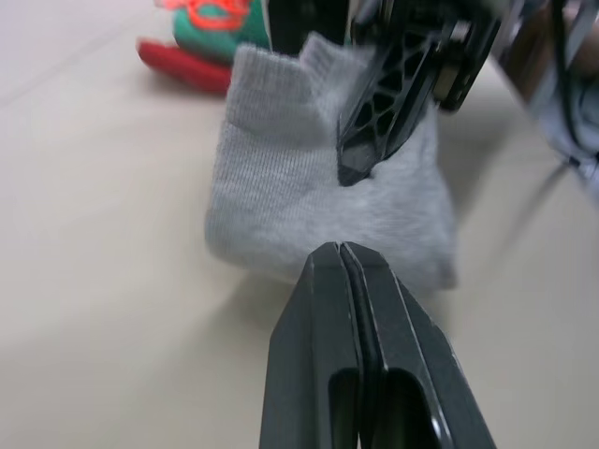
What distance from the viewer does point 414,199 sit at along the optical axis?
4.86 inches

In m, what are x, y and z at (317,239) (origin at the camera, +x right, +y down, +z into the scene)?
(0.006, 0.005, 0.115)

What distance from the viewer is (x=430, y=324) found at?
6.6cm

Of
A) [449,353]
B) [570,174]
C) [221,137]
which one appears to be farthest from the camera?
[570,174]

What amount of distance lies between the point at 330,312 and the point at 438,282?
0.070m

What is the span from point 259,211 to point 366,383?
0.069 m

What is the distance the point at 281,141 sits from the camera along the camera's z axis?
0.124 meters

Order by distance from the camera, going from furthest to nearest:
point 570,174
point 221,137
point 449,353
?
1. point 570,174
2. point 221,137
3. point 449,353

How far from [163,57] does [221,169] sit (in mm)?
209

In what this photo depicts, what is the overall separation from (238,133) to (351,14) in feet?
0.333

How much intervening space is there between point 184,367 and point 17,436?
0.050 m

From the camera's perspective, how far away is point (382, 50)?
152 millimetres

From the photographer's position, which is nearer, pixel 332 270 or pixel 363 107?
pixel 332 270

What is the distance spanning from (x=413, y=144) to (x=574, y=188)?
0.475 ft

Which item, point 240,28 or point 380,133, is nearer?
point 380,133

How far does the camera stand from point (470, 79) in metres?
0.160

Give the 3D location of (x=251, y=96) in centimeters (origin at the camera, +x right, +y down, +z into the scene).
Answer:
(-1.5, -4.0, 11.7)

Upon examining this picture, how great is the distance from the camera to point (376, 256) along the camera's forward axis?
3.17 inches

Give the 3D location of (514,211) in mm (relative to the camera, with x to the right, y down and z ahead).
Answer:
(116, -6, 196)

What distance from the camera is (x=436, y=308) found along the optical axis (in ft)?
0.479

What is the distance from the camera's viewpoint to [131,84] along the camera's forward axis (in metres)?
0.284

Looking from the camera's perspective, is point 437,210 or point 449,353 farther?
point 437,210

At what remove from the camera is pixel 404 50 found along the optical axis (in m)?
0.149
